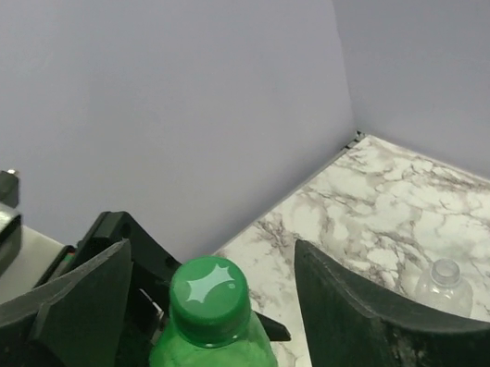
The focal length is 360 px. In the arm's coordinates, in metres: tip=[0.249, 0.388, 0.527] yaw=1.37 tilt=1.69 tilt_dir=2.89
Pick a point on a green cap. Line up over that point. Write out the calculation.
Green cap: pixel (209, 300)
Spot straight below the gripper: (267, 340)
Error right in the picture ≈ 0.001 m
Error up in the picture ≈ -0.025 m (measured in the arm's xy plane; from this camera angle, the point appears above the landing spot)
Picture right, in the arm's axes = (cos(yaw), sin(yaw)) = (cos(1.37), sin(1.37)) = (0.199, 0.980)
Picture up, in the arm's axes = (-sin(yaw), cos(yaw)) = (-0.980, 0.199)
Move = error right · picture right + error up · picture up = 0.001 · (0.199, 0.980) + (-0.025) · (-0.980, 0.199) = (0.025, -0.004) m
New position = tip + move = (0.249, 0.388) + (0.025, -0.004) = (0.274, 0.384) m
Length of the move = √(0.025² + (-0.004)²) = 0.025 m
Lined up to begin with (within 0.02 m)? 0.025 ≥ 0.02, so no
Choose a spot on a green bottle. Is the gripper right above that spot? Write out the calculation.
Green bottle: pixel (214, 366)
Spot straight below the gripper: (267, 340)
Error right in the picture ≈ -0.014 m
Error up in the picture ≈ -0.030 m
Picture right, in the arm's axes = (cos(yaw), sin(yaw)) = (cos(1.37), sin(1.37)) = (0.199, 0.980)
Picture up, in the arm's axes = (-sin(yaw), cos(yaw)) = (-0.980, 0.199)
Move = error right · picture right + error up · picture up = -0.014 · (0.199, 0.980) + (-0.030) · (-0.980, 0.199) = (0.027, -0.020) m
New position = tip + move = (0.249, 0.388) + (0.027, -0.020) = (0.276, 0.368) m
Length of the move = √(0.027² + (-0.020)²) = 0.034 m
Lined up (within 0.02 m)? 0.034 ≥ 0.02, so no
